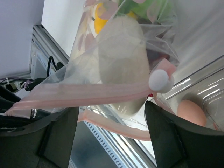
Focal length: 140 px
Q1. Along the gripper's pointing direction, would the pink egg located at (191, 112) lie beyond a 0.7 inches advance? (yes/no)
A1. Yes.

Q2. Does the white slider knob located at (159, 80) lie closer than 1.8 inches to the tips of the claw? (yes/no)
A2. No.

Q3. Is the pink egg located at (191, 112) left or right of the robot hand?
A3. Right.

